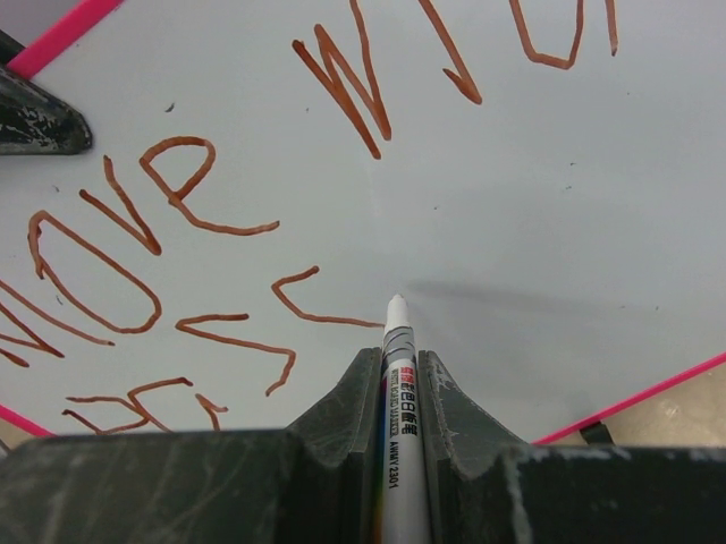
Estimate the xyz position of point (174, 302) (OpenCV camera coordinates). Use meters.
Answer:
(-0.076, 0.012, 0.206)

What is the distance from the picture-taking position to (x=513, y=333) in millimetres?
222

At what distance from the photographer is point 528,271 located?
203mm

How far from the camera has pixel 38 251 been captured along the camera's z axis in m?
0.192

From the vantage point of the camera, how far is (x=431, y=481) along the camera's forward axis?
0.081 meters

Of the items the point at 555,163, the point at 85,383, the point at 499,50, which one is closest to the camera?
the point at 499,50

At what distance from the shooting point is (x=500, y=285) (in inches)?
8.15

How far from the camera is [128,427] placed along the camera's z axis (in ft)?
0.805

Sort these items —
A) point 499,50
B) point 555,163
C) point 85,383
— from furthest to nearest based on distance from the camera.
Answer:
point 85,383
point 555,163
point 499,50

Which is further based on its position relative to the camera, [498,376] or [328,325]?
[498,376]

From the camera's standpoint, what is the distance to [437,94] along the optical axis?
0.541ft

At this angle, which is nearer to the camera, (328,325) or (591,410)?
(328,325)

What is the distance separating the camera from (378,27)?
15.4 cm

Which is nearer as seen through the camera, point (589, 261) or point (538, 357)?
point (589, 261)

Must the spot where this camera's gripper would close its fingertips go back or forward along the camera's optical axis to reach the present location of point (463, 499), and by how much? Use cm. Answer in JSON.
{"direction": "back", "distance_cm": 10.1}

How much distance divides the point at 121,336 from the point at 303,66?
0.444 ft

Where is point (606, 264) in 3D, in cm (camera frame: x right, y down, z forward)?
(10.4, -0.3, 20.2)

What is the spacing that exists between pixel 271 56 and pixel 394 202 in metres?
0.064

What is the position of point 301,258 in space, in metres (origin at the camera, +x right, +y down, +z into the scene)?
(-0.024, -0.005, 0.198)

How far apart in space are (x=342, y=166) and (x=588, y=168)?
9.2 cm

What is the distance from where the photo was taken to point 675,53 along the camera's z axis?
15.6 centimetres

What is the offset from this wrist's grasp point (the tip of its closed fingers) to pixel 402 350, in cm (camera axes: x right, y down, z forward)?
(-0.1, -0.6, -1.0)

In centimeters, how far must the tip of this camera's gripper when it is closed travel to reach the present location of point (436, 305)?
6.9

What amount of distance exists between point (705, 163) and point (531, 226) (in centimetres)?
7.0

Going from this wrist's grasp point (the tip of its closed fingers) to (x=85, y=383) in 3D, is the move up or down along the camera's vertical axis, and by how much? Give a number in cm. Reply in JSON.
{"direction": "down", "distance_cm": 2.1}

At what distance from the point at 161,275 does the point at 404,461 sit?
14.2cm

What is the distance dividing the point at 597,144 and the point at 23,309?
0.230 metres
